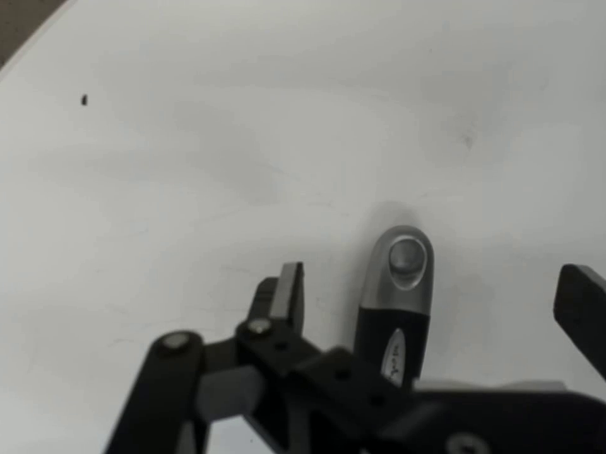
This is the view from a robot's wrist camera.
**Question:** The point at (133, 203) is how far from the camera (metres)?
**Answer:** That's 0.184 metres.

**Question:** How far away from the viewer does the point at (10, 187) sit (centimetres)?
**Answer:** About 18.1 centimetres.

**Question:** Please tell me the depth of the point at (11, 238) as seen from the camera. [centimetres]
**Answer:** Its depth is about 18.6 centimetres.

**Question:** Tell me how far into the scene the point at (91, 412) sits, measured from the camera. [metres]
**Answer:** That's 0.204 metres.

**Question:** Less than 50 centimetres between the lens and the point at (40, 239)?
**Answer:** Yes.

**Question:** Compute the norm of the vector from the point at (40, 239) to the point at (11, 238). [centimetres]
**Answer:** Around 1.0 centimetres, point to point.

